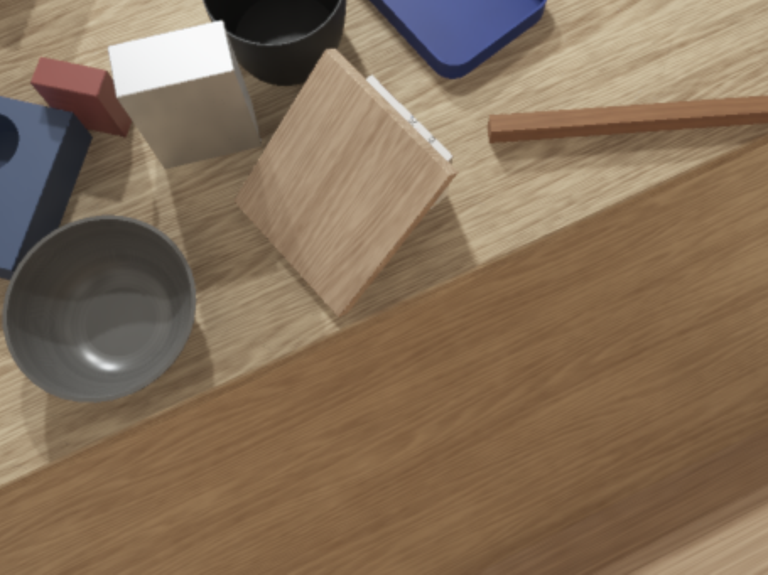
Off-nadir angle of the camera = 15 degrees
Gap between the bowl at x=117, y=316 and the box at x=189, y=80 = 0.06 m
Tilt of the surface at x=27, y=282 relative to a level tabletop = 72 degrees
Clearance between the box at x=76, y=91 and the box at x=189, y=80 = 0.02 m
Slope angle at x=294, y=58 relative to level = 86 degrees
